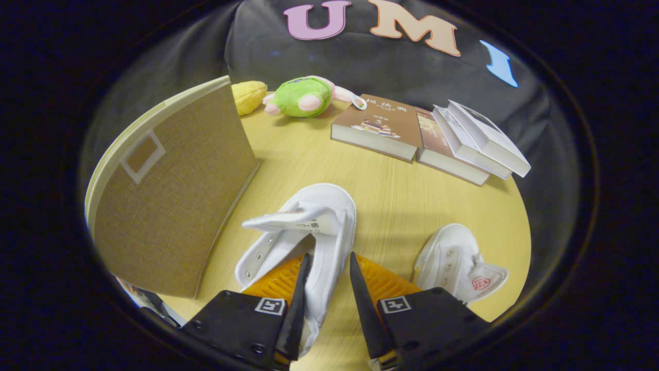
lens-to-spot at pixel (421, 191) distance (millimetres)	255
point-to-point distance the spot at pixel (367, 130)–the spot at pixel (358, 78) (millimetres)	524
camera distance the spot at pixel (271, 83) minus the spot at pixel (367, 130) (millimetres)	362
the spot at pixel (208, 254) camera depth (millimetres)	163
camera range gap the spot at pixel (358, 78) over the spot at pixel (395, 234) (millimetres)	363
